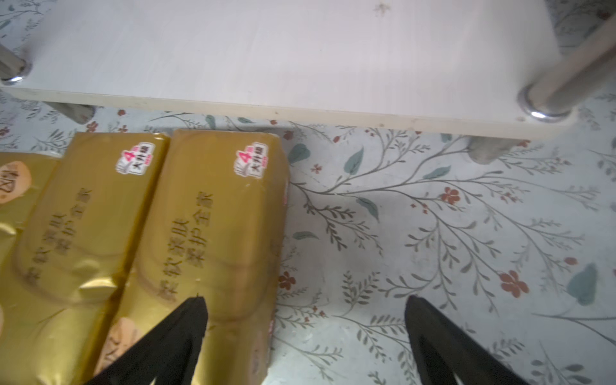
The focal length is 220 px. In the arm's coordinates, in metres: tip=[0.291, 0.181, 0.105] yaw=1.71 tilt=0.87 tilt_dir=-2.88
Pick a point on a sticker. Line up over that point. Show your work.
Sticker: pixel (252, 159)
Spot straight below the gripper: (321, 300)
Offset right in the picture: about -0.040 m
Offset up in the picture: about 0.083 m
Picture right, in the arm's axes = (cos(yaw), sin(yaw)) = (cos(1.71), sin(1.71)) = (-0.139, 0.990)
Picture up, in the arm's axes = (-sin(yaw), cos(yaw)) = (-0.990, -0.139)
Move = offset right * picture right + offset up * picture up = -0.040 * (-0.139, 0.990) + 0.083 * (-0.990, -0.139) = (-0.077, -0.051) m
Target = tip + move = (0.291, 0.181) + (-0.077, -0.051) = (0.214, 0.130) m
Length of the move = sqrt((-0.077)^2 + (-0.051)^2) = 0.092 m
Lined up before moving (within 0.02 m)? 0.092 >= 0.02, so no
